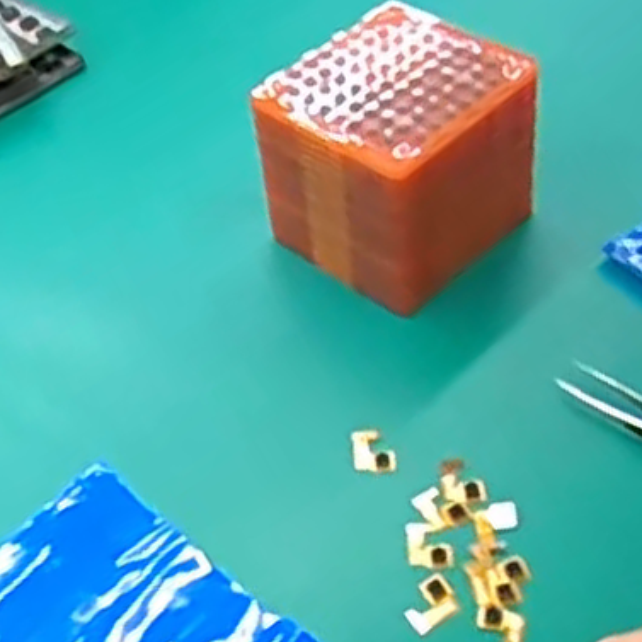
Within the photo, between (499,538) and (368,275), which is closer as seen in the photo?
(499,538)

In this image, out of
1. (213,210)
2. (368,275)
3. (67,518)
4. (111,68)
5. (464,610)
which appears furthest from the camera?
(111,68)

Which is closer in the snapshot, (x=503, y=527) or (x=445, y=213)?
(x=503, y=527)

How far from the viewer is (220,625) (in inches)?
14.99

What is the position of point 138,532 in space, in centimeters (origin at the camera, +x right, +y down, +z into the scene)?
(-6.5, 7.5, 40.6)

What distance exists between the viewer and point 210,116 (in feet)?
1.89

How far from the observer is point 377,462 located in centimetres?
41.6

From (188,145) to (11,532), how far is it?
8.80 inches

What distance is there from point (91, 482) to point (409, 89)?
196mm

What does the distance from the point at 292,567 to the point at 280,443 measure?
2.04 inches

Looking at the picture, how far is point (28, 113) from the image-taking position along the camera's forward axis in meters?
0.59

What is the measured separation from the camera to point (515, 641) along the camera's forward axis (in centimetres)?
36.3

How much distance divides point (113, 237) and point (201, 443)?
13.1cm

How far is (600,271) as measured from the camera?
472mm

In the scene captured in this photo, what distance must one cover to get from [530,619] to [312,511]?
0.280 ft

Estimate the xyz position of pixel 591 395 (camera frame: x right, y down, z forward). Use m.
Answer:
(0.102, 0.028, 0.422)

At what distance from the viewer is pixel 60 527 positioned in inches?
16.18

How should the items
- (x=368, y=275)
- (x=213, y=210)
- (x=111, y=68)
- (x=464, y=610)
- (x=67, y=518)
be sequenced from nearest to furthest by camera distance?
(x=464, y=610), (x=67, y=518), (x=368, y=275), (x=213, y=210), (x=111, y=68)

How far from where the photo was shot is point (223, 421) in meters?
0.43

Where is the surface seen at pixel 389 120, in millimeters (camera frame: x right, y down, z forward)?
(27, -78, 433)

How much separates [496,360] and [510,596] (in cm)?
10.5

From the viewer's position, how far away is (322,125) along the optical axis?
43.7 cm

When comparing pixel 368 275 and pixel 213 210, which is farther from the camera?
pixel 213 210
